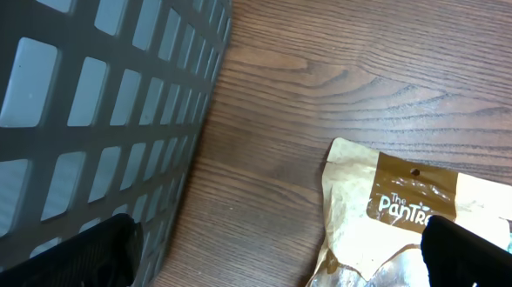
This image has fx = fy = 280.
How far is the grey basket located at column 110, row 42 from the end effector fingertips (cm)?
9.6 cm.

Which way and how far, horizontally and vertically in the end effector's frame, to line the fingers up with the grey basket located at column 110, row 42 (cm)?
Left 6.5 cm, then up 5.5 cm.

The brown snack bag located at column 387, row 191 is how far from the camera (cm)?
24.1 cm.

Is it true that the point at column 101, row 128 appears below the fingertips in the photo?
No.

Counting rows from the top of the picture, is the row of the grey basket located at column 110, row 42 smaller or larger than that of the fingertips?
Smaller.

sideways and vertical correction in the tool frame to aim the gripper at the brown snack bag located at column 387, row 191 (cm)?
Right 9.8 cm, then down 8.1 cm.

